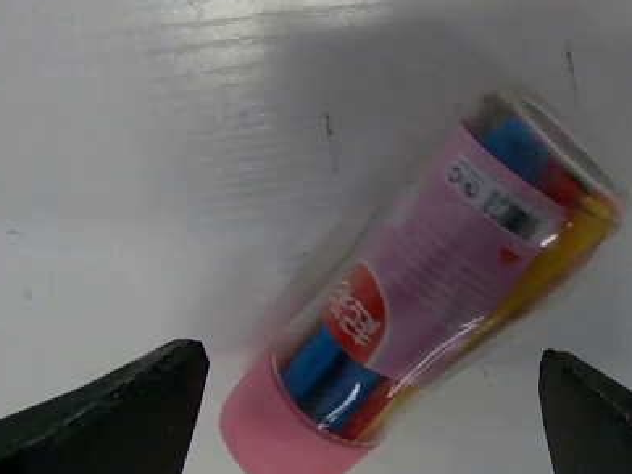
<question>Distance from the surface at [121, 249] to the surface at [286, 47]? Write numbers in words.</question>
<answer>eight centimetres</answer>
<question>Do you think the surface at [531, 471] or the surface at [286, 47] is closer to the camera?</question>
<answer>the surface at [286, 47]</answer>
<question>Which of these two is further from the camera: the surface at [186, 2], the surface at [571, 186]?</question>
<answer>the surface at [186, 2]</answer>
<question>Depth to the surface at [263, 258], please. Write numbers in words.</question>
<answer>nineteen centimetres</answer>
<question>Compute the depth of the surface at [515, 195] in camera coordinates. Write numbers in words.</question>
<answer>thirteen centimetres</answer>
